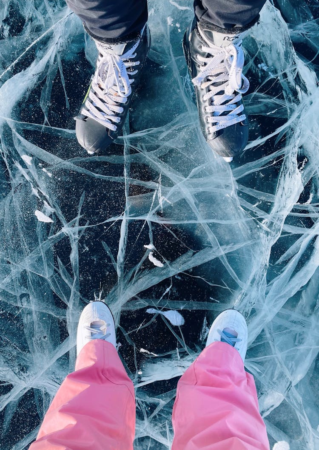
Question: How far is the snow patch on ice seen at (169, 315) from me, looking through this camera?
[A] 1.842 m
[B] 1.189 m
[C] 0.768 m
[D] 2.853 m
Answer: [C] 0.768 m

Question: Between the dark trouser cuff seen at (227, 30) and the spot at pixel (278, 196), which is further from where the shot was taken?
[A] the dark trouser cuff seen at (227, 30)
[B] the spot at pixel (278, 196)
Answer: [B] the spot at pixel (278, 196)

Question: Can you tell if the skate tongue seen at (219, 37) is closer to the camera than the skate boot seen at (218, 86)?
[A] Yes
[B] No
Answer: [A] Yes

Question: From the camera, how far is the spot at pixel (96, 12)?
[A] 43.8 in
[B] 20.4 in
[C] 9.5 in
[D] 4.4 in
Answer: [B] 20.4 in

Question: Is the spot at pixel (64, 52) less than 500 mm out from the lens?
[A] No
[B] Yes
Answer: [A] No

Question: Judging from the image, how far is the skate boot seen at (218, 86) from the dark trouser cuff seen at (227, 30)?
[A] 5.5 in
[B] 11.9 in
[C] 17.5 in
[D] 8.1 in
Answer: [A] 5.5 in

